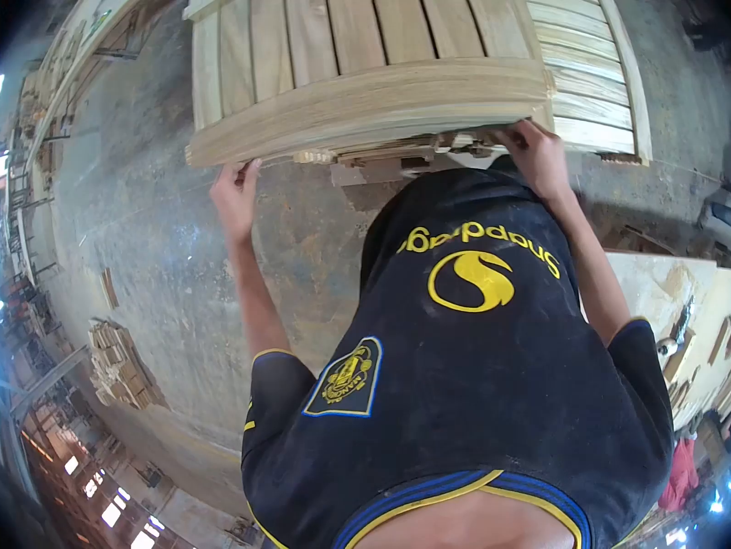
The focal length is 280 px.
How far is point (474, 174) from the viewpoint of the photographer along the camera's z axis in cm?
37.5

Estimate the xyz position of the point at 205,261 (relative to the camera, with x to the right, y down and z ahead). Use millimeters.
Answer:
(-1129, -97, 1757)

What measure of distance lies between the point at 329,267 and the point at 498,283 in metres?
1.385

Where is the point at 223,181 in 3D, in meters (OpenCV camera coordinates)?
(-0.224, -0.146, 0.386)

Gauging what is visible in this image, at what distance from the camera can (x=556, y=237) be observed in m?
0.304

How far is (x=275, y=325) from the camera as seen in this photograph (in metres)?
0.426

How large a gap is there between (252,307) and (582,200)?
5.137ft

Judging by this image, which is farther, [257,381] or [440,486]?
[257,381]

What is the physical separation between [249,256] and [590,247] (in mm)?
505

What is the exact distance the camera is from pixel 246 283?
1.357 ft

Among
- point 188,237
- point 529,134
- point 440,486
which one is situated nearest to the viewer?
point 440,486

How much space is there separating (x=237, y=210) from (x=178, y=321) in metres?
2.238

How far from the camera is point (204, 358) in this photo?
2.117 m

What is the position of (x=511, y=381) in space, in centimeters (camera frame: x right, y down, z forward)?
(8.9, 6.5, 14.6)

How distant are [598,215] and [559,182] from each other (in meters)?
1.297

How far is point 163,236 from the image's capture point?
1.787m

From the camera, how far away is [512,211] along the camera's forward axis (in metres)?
0.302

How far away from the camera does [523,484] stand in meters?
0.102

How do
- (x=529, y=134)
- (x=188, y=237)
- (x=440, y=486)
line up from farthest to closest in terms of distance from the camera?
1. (x=188, y=237)
2. (x=529, y=134)
3. (x=440, y=486)

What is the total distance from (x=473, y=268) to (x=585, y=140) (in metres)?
0.413

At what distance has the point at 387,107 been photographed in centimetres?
24.4

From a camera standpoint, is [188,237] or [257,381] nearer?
[257,381]
